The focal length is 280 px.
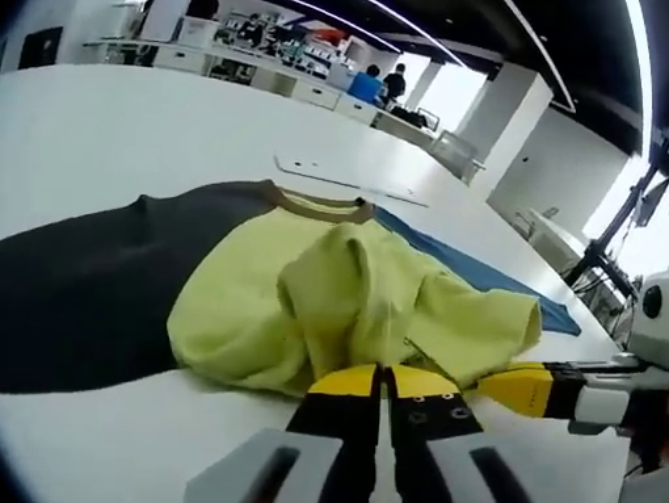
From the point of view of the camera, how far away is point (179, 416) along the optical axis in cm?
10.0

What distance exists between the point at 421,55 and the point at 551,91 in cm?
332.1

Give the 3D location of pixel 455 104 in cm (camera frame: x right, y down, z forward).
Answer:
(231.7, -297.1, 457.5)

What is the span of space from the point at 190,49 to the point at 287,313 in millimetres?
2124

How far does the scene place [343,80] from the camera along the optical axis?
234.6cm

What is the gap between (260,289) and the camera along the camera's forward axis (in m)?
0.177

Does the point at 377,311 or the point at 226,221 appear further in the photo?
the point at 226,221

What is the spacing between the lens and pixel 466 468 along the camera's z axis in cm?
4.4

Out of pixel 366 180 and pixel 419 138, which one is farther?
pixel 419 138

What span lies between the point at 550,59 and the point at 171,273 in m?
4.284

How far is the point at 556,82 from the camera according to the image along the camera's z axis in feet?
8.501

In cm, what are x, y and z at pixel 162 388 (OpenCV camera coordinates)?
(-9.1, 6.7, 10.7)

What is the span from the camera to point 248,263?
19.4 centimetres

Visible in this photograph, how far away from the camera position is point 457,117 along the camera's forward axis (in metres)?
4.544

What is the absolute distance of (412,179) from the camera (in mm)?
597

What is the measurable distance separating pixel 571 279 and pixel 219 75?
4.852 meters

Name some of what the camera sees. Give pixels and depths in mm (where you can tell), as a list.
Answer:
- broad white smooth counter (105, 138)
- garment (341, 302): 127 mm

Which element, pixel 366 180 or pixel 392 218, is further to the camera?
pixel 366 180
